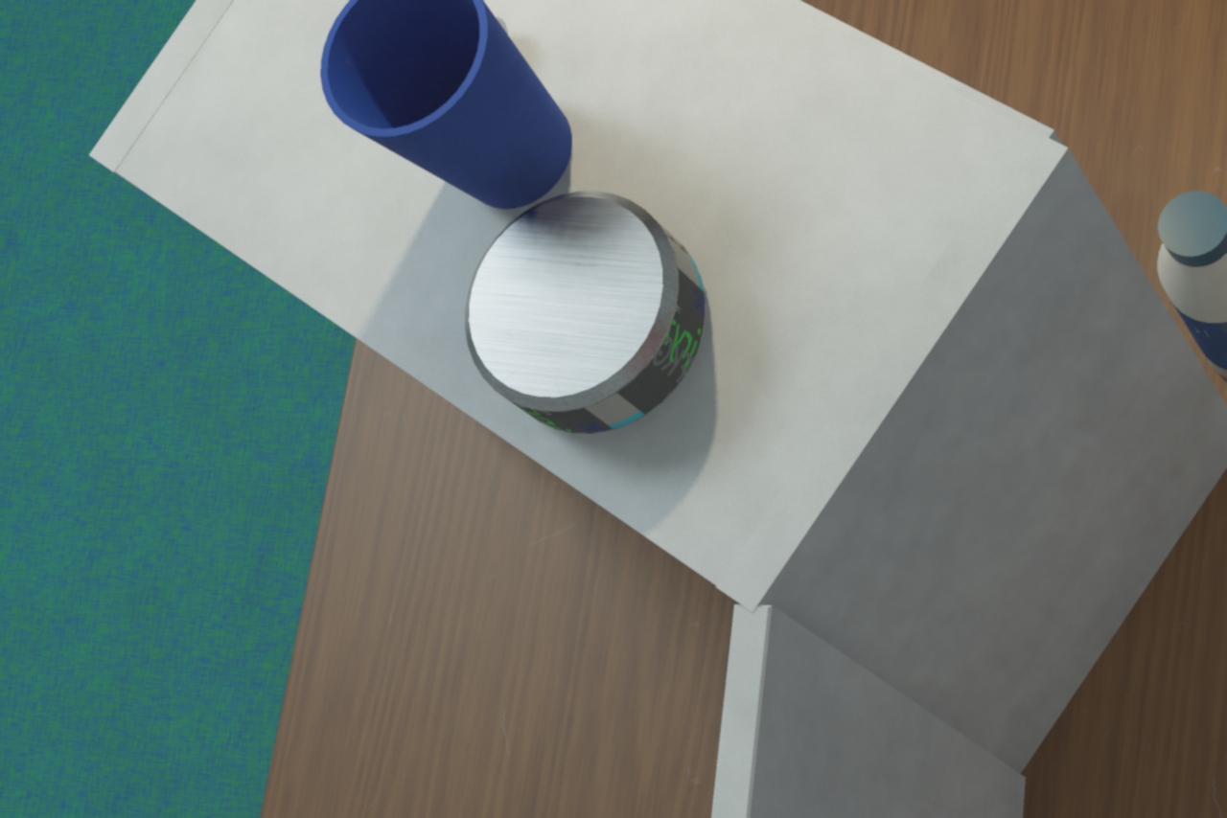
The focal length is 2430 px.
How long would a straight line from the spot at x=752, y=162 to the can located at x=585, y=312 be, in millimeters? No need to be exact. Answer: 90
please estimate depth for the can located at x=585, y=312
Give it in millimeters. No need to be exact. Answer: 868
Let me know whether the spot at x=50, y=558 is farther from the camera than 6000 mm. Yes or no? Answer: No.
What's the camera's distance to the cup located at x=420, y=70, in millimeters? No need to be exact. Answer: 919
